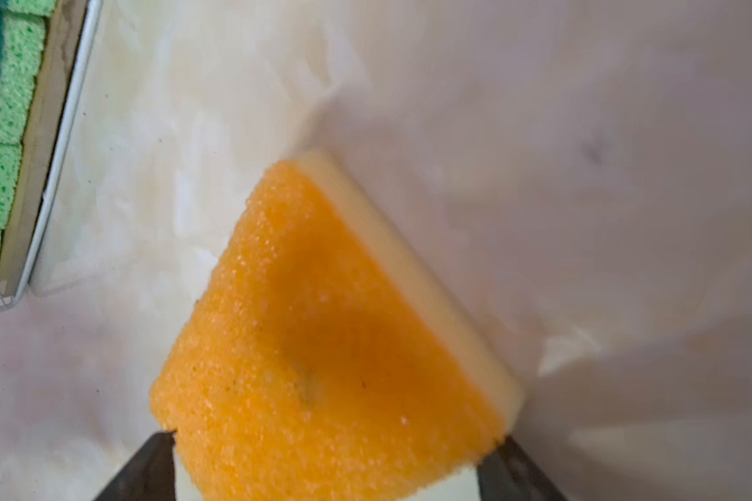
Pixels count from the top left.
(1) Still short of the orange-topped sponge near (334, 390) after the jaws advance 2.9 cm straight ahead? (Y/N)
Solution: N.
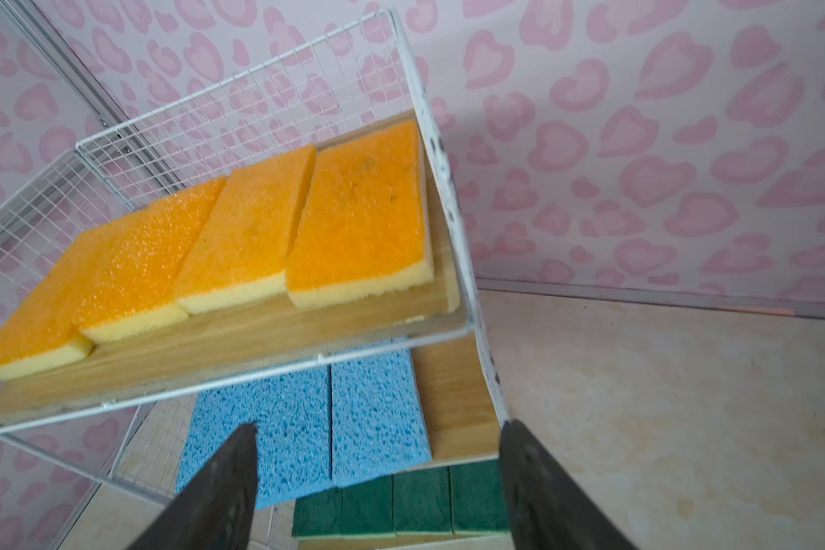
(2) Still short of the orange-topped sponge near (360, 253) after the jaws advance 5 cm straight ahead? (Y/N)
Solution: Y.
